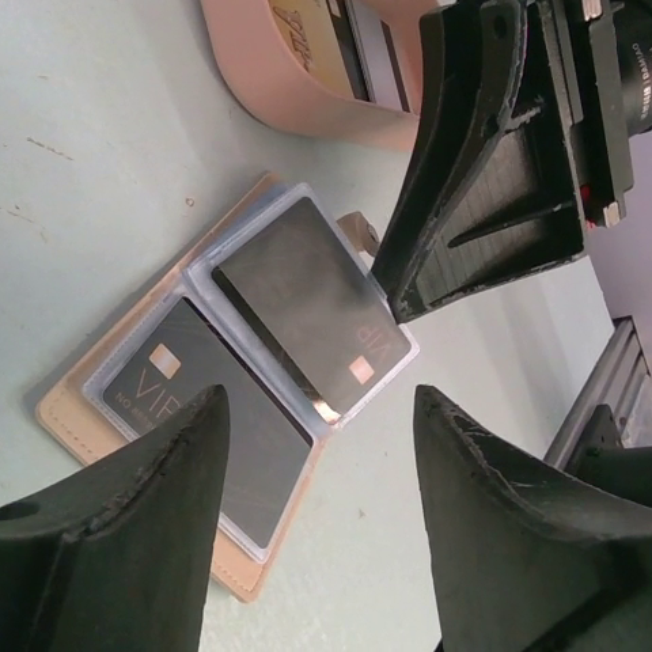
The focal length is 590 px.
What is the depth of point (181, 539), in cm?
9.7
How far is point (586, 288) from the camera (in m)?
0.62
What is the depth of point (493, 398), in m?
0.41
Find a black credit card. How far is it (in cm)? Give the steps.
Location: (296, 288)
Opposite edges: (257, 233), (375, 382)
Apparent span = √((375 - 257)² + (382 - 233)²) = 190 px
Real span ≈ 8.4 cm
Distance = focal length · real span / apparent span = 590 · 8.4 / 190 = 26.1 cm
